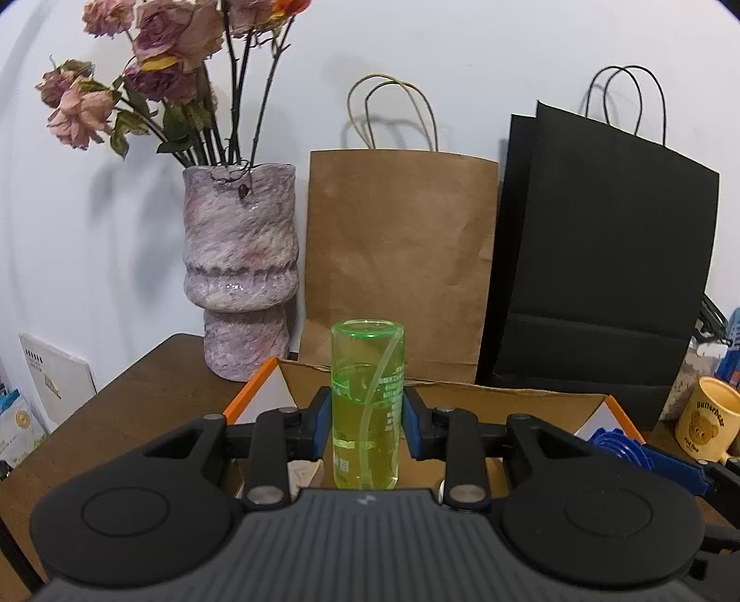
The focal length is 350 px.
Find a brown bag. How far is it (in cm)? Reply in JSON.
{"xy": [399, 237], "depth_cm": 34.4}
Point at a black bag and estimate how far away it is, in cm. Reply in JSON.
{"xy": [605, 226], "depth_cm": 26.2}
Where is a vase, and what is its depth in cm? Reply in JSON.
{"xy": [240, 258], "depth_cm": 31.2}
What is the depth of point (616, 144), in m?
0.24
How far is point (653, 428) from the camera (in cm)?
30.9
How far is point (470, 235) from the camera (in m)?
0.33
